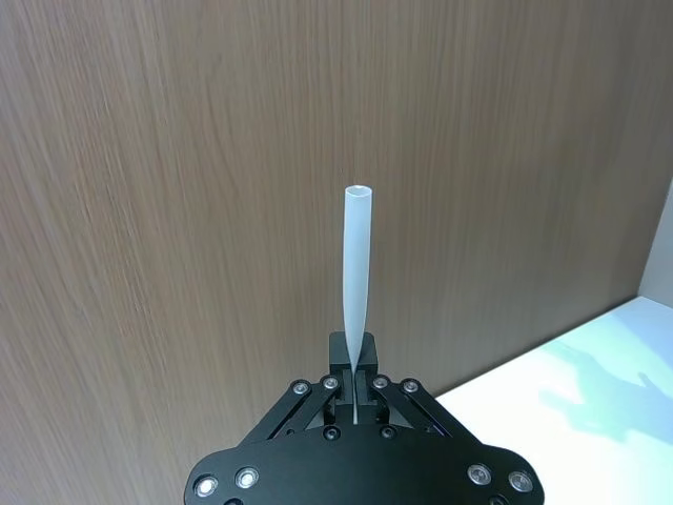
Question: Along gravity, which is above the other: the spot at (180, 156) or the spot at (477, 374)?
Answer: The spot at (180, 156) is higher.

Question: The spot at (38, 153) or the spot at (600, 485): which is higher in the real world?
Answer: It's the spot at (38, 153).

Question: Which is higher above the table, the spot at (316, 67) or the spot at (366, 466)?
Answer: It's the spot at (316, 67).

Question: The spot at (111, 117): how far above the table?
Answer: It's 0.348 m up.

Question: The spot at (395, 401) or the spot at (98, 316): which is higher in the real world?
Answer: It's the spot at (395, 401).

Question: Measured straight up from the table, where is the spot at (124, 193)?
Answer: It's 0.301 m up.

